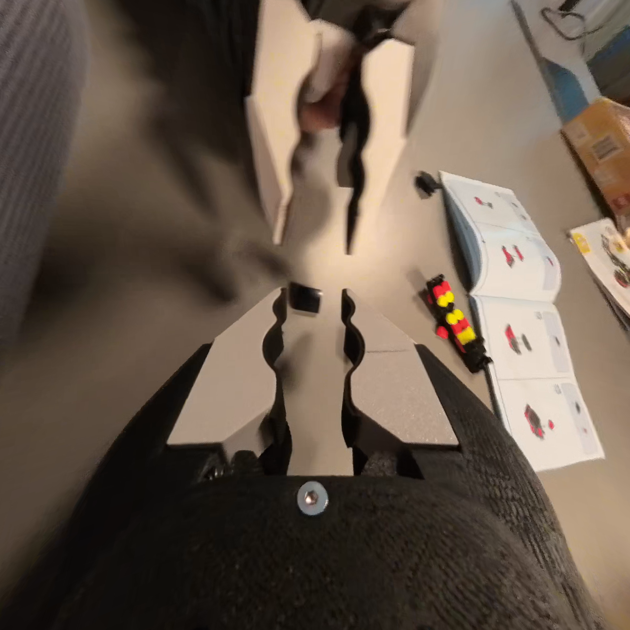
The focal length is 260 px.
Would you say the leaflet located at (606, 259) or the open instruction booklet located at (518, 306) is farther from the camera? leaflet
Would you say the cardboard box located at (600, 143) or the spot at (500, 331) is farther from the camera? cardboard box located at (600, 143)
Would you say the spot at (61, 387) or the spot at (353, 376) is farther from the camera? spot at (61, 387)
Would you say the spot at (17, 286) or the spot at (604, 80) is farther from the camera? spot at (604, 80)
